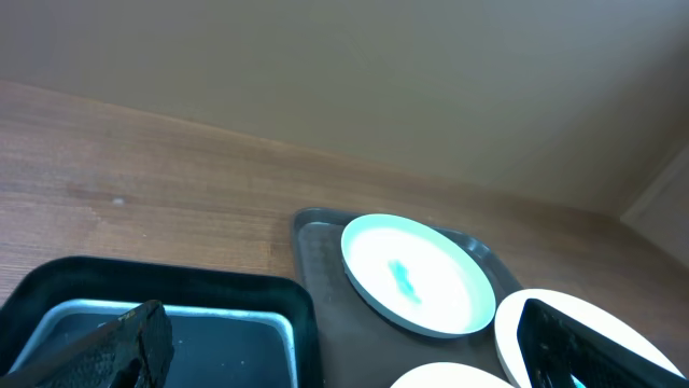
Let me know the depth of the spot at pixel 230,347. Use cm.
Approx. 25.9 cm
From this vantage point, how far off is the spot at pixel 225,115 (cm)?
Approx. 58.2 cm
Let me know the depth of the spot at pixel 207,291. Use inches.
Approx. 10.7 in
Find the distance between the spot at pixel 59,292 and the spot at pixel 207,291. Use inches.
Approx. 3.7 in
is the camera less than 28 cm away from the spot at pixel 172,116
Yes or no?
No
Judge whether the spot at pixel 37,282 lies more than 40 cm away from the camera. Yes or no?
No
